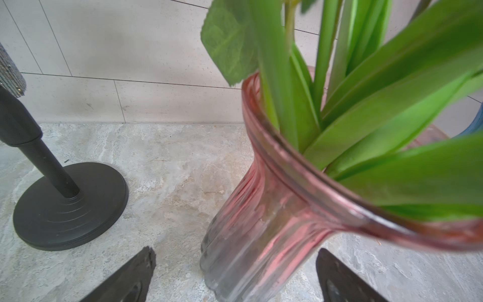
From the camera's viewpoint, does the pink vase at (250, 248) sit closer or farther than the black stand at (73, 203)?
Closer.

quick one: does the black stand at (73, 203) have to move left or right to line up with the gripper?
Right.

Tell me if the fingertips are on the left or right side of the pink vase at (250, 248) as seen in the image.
Left.

